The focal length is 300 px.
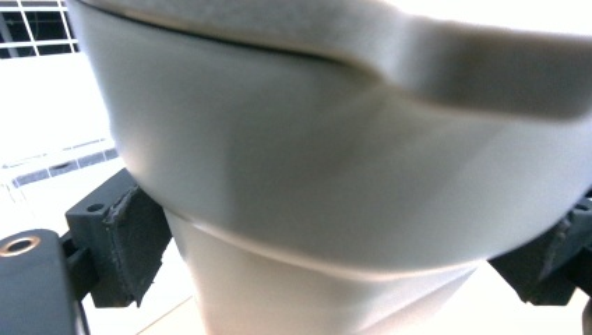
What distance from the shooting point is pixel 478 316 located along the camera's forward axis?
320 millimetres

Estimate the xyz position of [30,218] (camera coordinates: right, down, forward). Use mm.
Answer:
(-318, 62, 360)

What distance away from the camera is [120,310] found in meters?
0.270

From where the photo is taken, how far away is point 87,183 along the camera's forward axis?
1.387 feet

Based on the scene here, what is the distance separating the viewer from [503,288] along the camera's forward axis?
0.354 metres

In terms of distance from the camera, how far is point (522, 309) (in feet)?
1.091

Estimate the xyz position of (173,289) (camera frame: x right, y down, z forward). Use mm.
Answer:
(-117, 119, 291)

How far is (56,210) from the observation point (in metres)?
0.376

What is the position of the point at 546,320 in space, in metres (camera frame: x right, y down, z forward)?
(0.272, 0.166, 0.325)

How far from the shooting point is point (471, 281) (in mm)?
356

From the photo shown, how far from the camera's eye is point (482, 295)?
342 millimetres

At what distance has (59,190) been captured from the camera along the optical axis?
405mm
